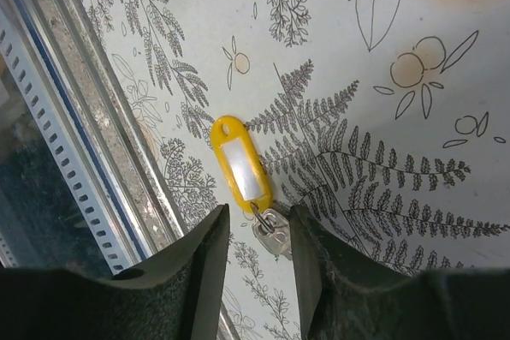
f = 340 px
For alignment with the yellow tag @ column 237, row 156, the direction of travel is left.
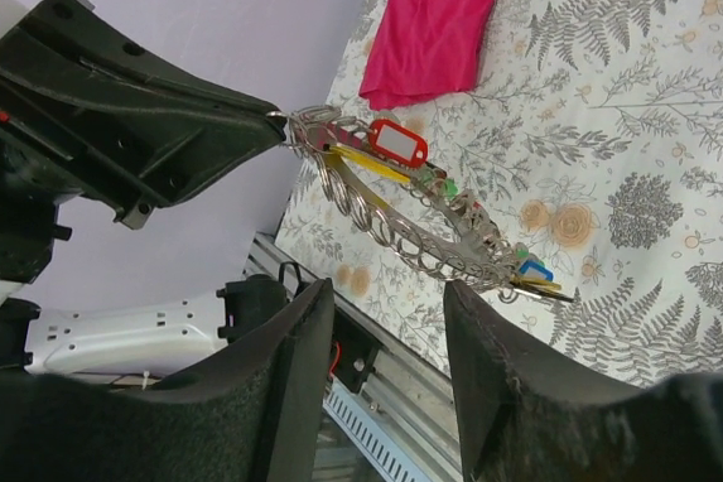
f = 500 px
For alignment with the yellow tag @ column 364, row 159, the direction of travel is left.
